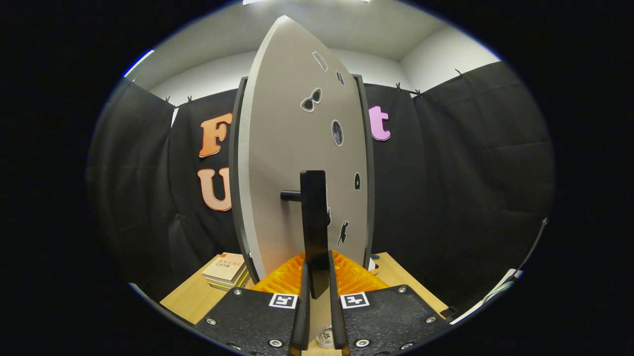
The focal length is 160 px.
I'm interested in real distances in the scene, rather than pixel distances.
range the spot at pixel [198, 239] to the spot at pixel [233, 244] - 25.9 cm
camera-to-spot at pixel [218, 145] distance - 67.3 cm
the spot at pixel [191, 189] z distance from camera - 68.6 cm
camera depth of the spot at pixel [233, 244] - 70.6 cm
spatial distance the spot at pixel [192, 120] to the spot at pixel [419, 126] - 131.2 cm
